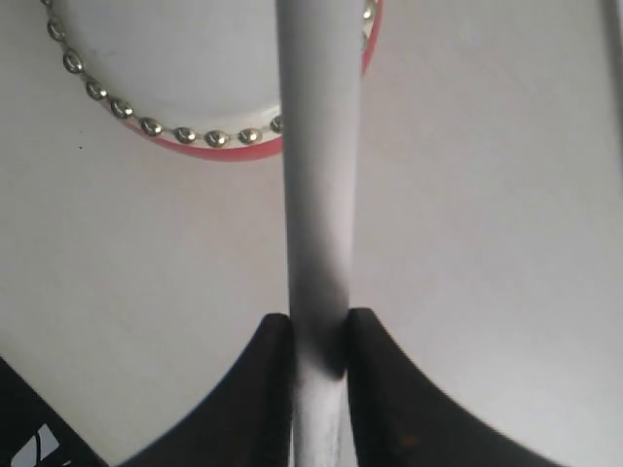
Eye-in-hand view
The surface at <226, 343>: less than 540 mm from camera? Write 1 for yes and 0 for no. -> 1
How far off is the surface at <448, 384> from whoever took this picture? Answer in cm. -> Approx. 32.2 cm
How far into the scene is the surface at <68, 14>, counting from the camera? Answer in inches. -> Approx. 6.6 in
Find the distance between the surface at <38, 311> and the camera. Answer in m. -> Approx. 0.293 m
